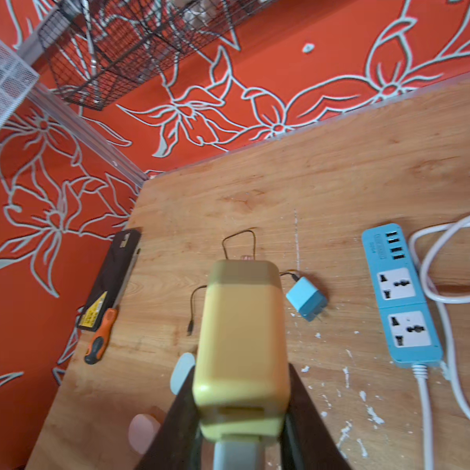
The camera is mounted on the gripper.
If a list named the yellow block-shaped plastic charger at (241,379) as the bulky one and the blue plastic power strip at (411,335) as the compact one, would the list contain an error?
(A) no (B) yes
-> (B) yes
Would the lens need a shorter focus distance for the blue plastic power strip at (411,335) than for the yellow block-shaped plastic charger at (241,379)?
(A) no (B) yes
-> (A) no
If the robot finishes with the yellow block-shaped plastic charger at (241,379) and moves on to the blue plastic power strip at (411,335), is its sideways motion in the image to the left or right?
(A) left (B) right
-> (B) right
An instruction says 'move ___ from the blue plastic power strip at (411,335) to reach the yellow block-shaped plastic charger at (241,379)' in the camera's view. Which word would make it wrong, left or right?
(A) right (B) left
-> (A) right
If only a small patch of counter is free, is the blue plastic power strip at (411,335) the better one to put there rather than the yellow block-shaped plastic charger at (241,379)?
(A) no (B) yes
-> (A) no
